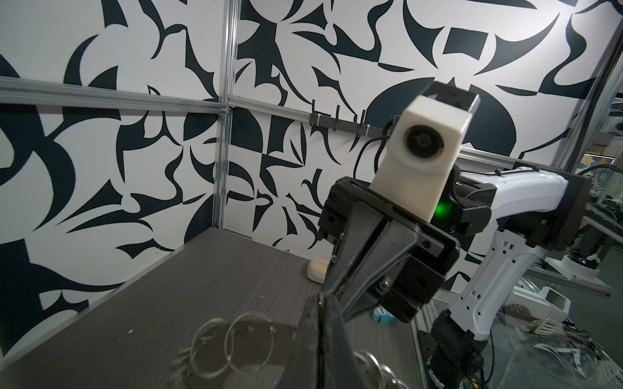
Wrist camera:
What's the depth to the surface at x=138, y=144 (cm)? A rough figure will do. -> That's 51 centimeters.
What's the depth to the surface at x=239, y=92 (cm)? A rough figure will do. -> That's 75 centimeters.
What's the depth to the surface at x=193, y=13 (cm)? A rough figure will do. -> That's 55 centimeters.
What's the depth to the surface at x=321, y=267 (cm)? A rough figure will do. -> That's 67 centimeters.
